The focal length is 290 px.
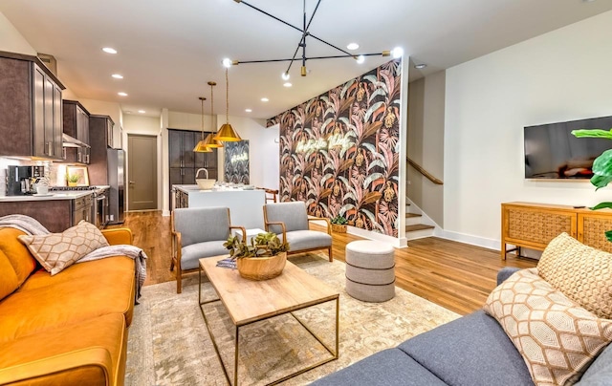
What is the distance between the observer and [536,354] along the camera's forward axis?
3.49 feet

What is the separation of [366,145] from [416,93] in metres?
1.66

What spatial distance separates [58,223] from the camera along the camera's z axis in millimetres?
3471

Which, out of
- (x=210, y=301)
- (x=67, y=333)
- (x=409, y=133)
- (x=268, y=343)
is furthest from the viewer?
(x=409, y=133)

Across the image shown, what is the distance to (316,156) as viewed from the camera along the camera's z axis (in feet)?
22.6

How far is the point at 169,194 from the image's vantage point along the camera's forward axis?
828 centimetres

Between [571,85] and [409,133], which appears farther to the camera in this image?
[409,133]

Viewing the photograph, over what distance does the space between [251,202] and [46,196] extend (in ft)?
8.40

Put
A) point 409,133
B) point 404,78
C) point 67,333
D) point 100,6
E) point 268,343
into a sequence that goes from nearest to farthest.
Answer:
point 67,333
point 268,343
point 100,6
point 404,78
point 409,133

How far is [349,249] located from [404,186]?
2341 millimetres

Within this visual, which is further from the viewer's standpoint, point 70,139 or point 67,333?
point 70,139

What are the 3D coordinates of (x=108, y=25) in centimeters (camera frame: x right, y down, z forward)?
(-247, -210, 357)

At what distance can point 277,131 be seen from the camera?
9000 mm

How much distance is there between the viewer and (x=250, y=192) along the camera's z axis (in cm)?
474

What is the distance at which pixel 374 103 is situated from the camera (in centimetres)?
507

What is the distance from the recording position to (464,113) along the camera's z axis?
4.87 metres

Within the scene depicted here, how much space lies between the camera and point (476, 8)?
10.6 feet

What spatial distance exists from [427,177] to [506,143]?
1395 mm

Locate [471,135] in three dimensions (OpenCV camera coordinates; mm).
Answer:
(2777, -968, 4777)

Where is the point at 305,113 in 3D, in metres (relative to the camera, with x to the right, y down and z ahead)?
(-0.01, -2.05, 7.34)

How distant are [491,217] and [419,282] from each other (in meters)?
2.27

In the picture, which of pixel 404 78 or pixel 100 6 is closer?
pixel 100 6

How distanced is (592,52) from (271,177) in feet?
24.7
